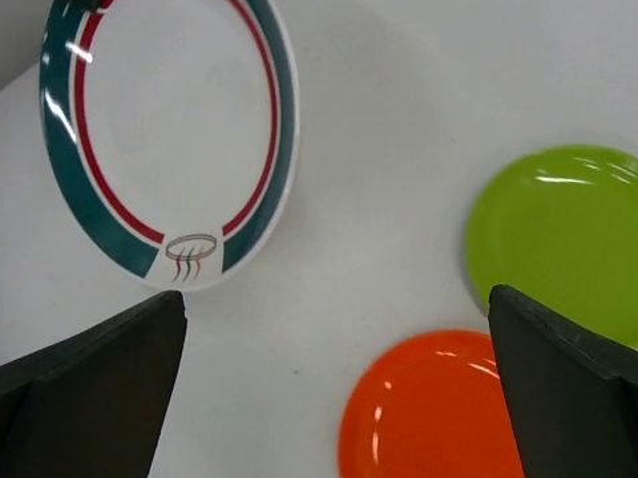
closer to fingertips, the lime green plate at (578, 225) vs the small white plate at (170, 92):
the small white plate
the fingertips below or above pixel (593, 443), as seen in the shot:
above
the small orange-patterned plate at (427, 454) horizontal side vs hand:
right
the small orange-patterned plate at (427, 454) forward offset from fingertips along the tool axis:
23 mm
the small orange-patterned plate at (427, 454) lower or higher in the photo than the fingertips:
lower
